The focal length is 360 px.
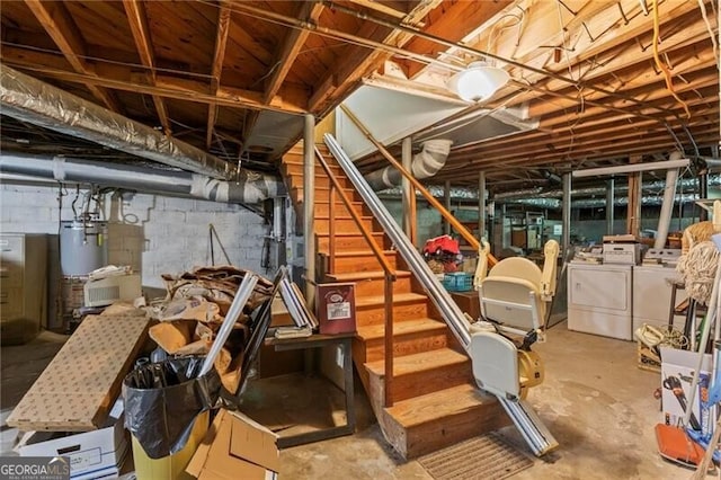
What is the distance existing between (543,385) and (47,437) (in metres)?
3.62

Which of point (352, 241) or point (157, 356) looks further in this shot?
point (352, 241)

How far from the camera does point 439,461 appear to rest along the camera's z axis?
2135 mm

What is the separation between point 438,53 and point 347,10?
38.1 inches

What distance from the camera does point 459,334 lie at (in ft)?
8.95

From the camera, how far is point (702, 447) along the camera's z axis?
2.13 metres

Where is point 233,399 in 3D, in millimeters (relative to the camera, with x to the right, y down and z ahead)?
(-755, 949, 2131)

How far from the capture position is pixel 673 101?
325cm

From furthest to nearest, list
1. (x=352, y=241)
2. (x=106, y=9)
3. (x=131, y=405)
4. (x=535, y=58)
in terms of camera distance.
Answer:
(x=352, y=241), (x=535, y=58), (x=106, y=9), (x=131, y=405)

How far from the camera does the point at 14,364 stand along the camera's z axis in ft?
11.8

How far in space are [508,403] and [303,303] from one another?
1550 millimetres

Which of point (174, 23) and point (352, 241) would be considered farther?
point (352, 241)

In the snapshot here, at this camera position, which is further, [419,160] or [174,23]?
[419,160]

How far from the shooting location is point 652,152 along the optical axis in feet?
16.2

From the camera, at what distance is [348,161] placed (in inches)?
169

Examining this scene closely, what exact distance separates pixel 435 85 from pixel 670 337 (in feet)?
10.5

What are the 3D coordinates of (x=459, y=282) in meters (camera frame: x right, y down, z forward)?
(0.87, 0.37, 3.16)

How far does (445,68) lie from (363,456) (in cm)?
276

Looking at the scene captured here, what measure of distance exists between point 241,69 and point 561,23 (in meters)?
2.26

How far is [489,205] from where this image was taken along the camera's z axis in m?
8.65

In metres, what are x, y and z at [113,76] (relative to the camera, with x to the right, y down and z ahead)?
(-1.70, -1.13, 2.46)

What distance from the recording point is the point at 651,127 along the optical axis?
12.9 feet

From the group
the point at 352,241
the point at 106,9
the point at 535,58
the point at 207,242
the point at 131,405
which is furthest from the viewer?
the point at 207,242
